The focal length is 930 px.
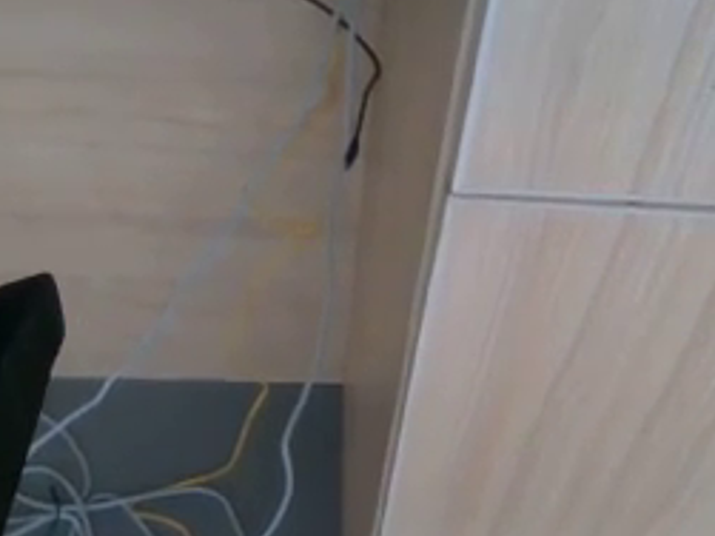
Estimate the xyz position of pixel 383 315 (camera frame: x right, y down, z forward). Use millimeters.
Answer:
(20, 37, 725)

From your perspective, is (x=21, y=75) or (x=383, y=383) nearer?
(x=383, y=383)

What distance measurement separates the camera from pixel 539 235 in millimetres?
483

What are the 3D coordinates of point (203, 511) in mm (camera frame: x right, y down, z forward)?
(-191, 304, 1163)

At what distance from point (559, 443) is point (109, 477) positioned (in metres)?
0.739

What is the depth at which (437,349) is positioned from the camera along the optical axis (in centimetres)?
54.7

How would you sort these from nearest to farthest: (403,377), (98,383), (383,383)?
(403,377), (383,383), (98,383)

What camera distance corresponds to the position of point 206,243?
111.8 cm

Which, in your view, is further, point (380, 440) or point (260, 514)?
point (260, 514)

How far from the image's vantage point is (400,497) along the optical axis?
2.197ft

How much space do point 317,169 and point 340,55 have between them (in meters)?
0.143

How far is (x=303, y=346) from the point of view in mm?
1246

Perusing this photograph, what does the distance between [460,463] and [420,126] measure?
0.233 meters

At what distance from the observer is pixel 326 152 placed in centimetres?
102.1

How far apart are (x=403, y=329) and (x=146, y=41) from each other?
1.608ft

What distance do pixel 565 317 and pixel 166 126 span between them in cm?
59.2

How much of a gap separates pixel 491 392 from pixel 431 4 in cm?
23.0

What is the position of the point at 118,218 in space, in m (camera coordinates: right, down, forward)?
(-0.272, -0.056, 1.089)

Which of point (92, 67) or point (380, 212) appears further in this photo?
point (92, 67)

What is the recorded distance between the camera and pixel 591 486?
0.666 m

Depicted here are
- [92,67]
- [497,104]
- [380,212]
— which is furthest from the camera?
[92,67]

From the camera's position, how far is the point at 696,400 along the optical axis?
0.594 metres

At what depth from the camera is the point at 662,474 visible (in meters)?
0.658
